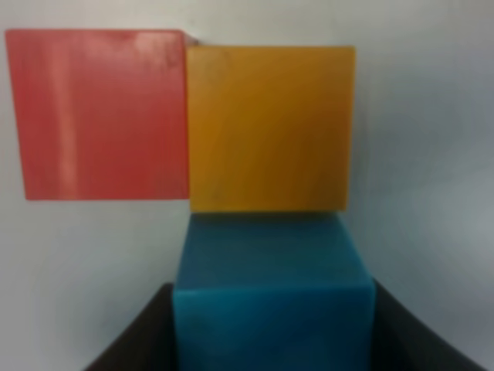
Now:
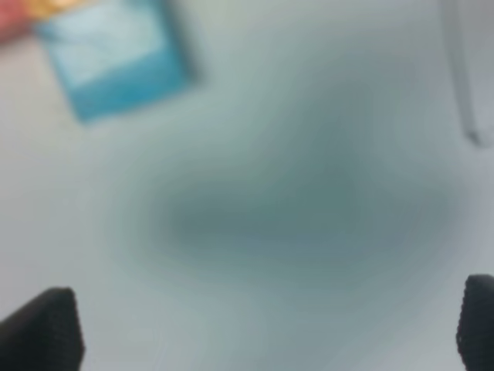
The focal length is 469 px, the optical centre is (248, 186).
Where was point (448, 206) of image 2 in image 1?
out of view
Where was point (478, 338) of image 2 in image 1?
on the gripper
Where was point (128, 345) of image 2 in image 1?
out of view
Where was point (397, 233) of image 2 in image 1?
out of view
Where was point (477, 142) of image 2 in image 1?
out of view
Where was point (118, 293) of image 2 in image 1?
out of view
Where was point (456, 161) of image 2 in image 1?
out of view
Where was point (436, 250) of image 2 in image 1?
out of view
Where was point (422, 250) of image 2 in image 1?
out of view
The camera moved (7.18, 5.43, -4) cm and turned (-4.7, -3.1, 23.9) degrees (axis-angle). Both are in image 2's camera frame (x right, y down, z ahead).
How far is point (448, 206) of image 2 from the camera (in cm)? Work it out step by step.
Match in image 1: out of view, so can't triangulate
Depth by eye ~ 23.8 cm
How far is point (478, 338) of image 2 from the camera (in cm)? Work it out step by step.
Match in image 1: it moves with the camera, so can't triangulate
Depth by eye ~ 11.0 cm
